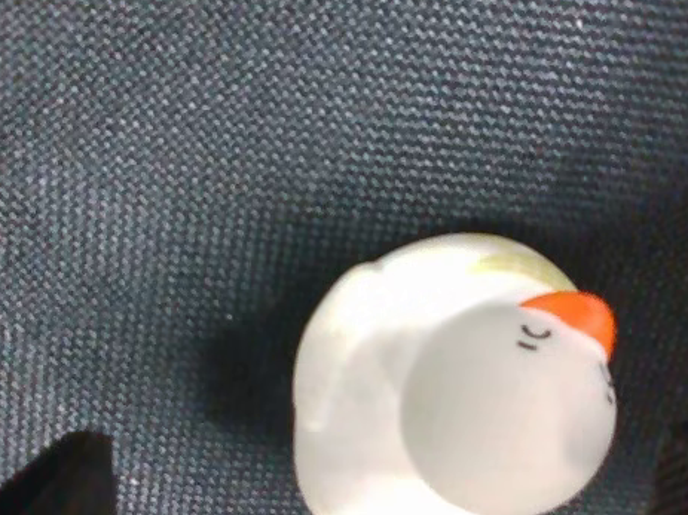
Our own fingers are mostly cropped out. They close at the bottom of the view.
To be in line with the small white duck toy at pixel <450, 407>, the fingertips should slide 9 mm right.
On the wrist cam picture, the small white duck toy at pixel <450, 407> is away from where the fingers aim, vertically, by 17 mm up.
